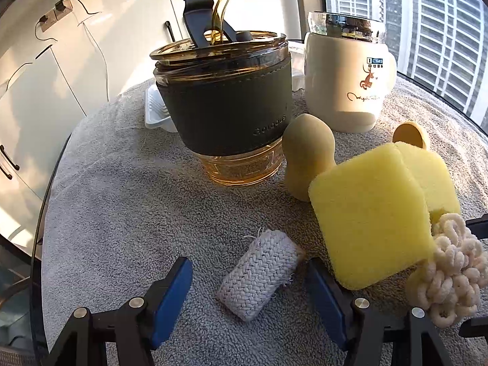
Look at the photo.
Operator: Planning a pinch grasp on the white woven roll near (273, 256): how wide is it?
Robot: 2.5 cm
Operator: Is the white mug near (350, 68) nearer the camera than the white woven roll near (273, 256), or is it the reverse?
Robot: The white woven roll
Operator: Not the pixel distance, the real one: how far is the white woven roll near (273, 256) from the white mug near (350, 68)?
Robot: 16.1 cm
